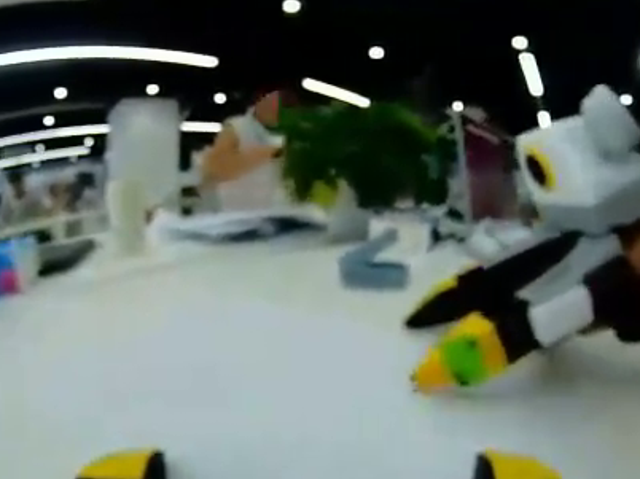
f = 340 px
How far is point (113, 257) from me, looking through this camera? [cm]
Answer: Around 50.8 cm
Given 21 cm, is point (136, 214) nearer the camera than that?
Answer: No
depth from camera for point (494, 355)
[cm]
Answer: Around 14.2 cm
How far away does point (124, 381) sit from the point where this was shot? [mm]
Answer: Around 157 mm
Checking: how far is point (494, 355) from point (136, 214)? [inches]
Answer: Around 21.8 in
